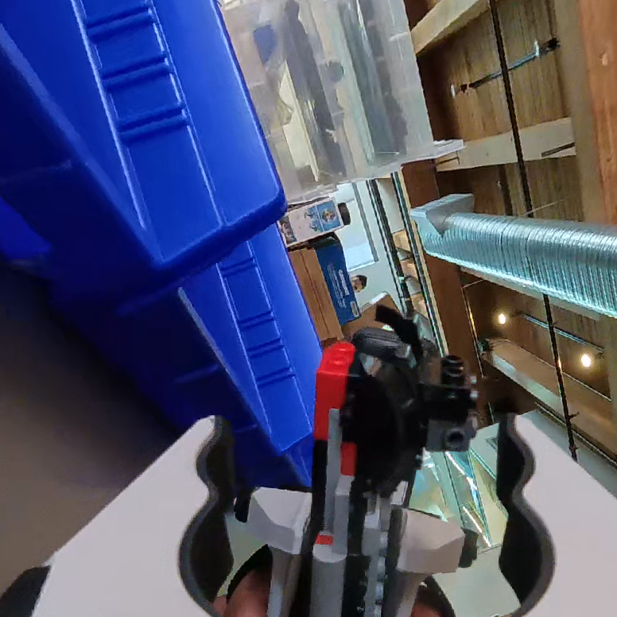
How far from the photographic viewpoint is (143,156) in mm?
269

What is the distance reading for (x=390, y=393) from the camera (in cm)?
13.1

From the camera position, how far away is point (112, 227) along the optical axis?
0.735 ft

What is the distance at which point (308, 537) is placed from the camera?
0.15m

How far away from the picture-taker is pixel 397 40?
1.67 metres

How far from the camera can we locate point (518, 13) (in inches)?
219.71

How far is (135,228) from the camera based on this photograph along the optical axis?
230mm

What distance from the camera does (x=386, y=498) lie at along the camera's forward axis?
13.8 centimetres

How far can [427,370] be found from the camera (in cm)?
13.7
